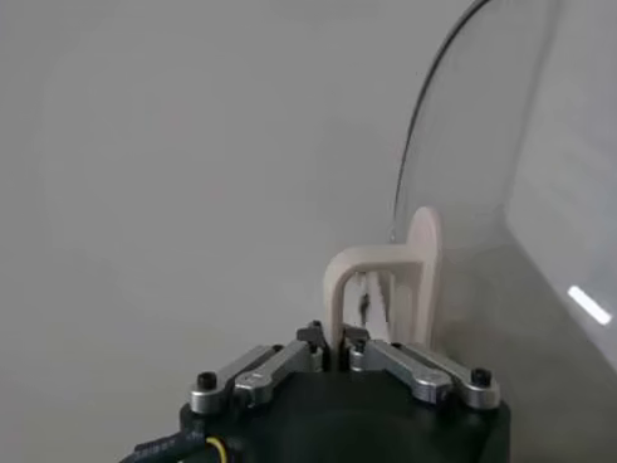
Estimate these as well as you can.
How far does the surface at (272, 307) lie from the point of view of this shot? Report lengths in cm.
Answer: Looks like 74.7 cm.
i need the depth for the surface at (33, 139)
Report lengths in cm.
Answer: The depth is 58.3 cm.
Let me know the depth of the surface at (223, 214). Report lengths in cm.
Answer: About 64.9 cm from the camera.
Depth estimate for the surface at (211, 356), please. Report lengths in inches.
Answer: About 31.5 in from the camera.
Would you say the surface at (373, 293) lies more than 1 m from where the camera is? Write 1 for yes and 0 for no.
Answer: 0
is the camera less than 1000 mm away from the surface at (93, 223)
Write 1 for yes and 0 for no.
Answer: 1
